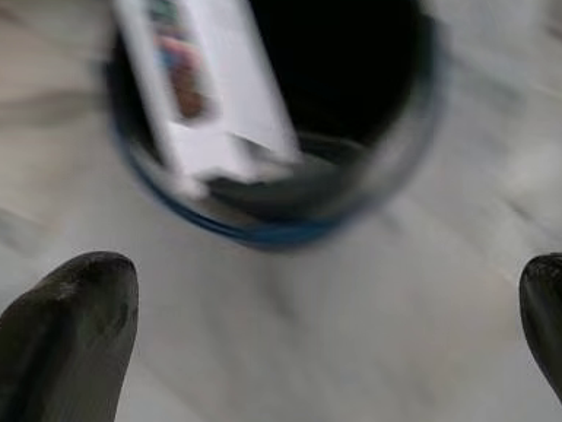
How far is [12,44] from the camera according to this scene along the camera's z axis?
892 mm

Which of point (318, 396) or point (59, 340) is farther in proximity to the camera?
point (318, 396)

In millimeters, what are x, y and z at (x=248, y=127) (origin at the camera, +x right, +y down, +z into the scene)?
(-30, -73, 519)

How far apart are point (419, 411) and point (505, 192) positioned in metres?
0.306

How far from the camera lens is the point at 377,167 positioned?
1.701 ft

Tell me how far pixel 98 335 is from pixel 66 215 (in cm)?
77.5

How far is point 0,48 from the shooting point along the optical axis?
2.924ft

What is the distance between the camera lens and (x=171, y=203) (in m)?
0.564

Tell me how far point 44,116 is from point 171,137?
1.463 ft

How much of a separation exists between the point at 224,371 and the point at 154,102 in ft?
1.181

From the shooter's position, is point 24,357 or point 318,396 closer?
point 24,357

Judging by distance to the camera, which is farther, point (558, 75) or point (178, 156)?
point (558, 75)

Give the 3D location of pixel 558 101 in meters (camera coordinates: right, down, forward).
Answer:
(0.383, -0.152, 0.849)

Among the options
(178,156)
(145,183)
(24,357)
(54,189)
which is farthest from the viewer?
(54,189)

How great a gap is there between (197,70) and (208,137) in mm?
65

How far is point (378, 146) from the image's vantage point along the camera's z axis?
509 millimetres

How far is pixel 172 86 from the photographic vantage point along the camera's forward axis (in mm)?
509

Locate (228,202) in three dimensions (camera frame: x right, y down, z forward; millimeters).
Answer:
(-46, -8, 499)

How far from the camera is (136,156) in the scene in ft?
1.764

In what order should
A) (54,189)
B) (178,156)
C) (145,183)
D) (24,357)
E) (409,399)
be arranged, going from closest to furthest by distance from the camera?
(24,357), (178,156), (145,183), (409,399), (54,189)

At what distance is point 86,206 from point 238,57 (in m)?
0.374

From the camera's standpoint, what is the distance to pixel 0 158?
834 millimetres

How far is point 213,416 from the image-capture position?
69.4 centimetres
